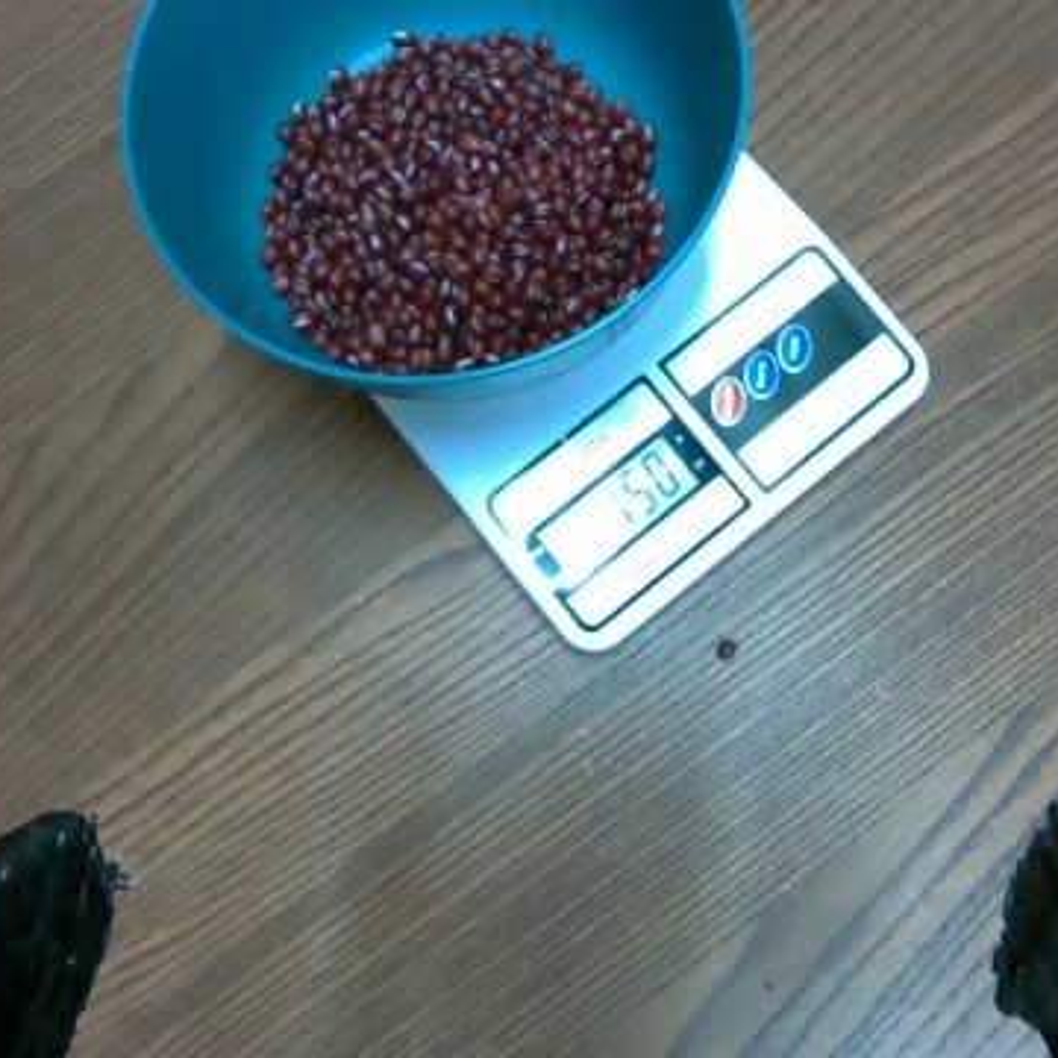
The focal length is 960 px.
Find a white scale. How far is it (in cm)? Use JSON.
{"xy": [618, 471], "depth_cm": 31.0}
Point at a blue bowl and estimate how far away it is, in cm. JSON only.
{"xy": [233, 57], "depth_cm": 28.9}
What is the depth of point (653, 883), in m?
0.301
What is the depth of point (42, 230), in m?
0.362
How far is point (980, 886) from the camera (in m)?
0.295
